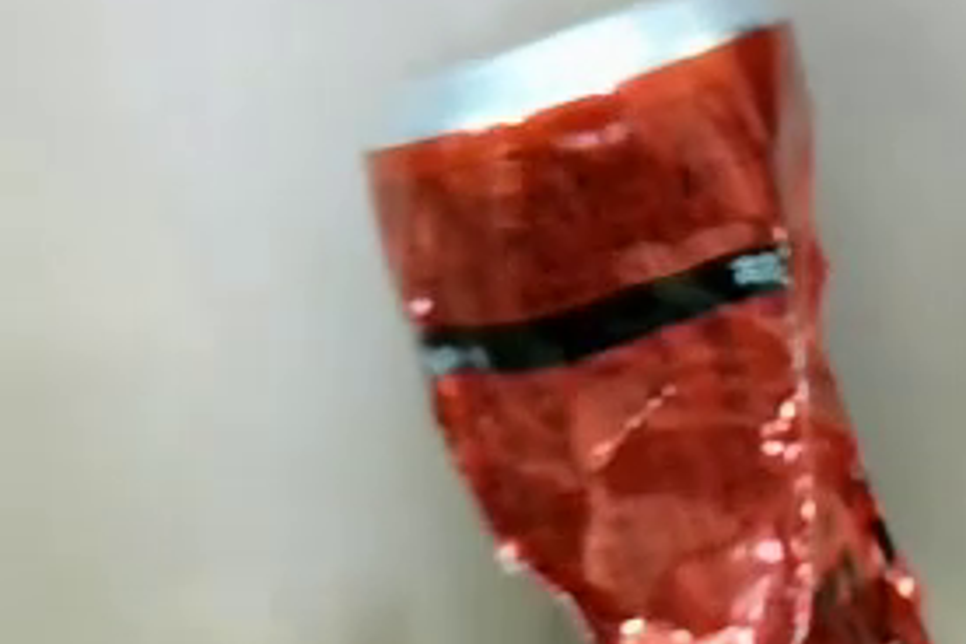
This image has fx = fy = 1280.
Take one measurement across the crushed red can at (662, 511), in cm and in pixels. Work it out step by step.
Real size ≈ 4.2 cm
Edge pixels: (501, 554), (860, 460)
Size in the image = √((860 − 501)² + (554 − 460)²) = 371 px
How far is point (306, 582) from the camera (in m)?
0.177
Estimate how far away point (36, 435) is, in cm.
16.6
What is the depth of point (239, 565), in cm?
17.5
